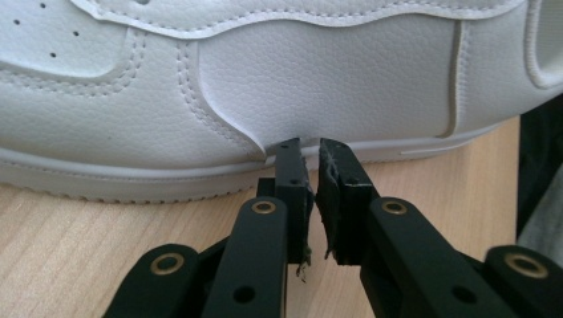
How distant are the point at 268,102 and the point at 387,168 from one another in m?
0.095

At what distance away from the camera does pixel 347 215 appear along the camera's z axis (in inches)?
3.03

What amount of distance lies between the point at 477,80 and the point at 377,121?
0.037 m

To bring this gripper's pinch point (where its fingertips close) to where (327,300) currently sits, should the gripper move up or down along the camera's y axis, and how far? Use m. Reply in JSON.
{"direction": "down", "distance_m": 0.055}

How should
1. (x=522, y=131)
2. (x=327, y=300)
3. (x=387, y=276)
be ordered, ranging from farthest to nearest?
(x=522, y=131) → (x=327, y=300) → (x=387, y=276)

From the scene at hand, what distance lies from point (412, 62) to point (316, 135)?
39 mm

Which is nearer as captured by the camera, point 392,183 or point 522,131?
point 392,183

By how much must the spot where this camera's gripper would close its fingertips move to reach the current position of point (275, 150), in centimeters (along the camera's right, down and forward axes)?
(-1.2, -0.9, -1.7)

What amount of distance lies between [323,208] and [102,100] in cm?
6.9

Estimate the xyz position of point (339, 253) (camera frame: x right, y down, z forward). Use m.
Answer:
(0.017, 0.027, 0.081)

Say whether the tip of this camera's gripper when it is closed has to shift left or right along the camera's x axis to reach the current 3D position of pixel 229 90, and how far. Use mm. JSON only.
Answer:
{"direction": "left", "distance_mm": 26}

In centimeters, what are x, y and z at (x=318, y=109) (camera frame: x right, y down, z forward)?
(1.3, -1.7, 10.0)

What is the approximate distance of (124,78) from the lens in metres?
0.074

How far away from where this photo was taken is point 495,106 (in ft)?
0.373

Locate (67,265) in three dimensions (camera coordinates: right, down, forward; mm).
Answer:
(-74, 37, 99)

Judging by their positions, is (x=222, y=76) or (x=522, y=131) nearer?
(x=222, y=76)

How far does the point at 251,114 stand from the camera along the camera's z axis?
0.093 metres

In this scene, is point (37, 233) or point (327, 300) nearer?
point (37, 233)

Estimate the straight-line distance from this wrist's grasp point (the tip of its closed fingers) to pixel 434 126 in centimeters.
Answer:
5.8

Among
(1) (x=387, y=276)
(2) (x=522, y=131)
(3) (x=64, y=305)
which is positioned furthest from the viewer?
(2) (x=522, y=131)

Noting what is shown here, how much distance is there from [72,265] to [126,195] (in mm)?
29

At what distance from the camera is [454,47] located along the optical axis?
0.092 metres

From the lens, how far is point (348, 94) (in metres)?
0.098

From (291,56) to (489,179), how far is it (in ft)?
0.563

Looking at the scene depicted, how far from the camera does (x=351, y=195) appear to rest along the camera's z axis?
0.075m

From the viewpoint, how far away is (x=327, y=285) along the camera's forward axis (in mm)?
126

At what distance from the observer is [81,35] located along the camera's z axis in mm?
69
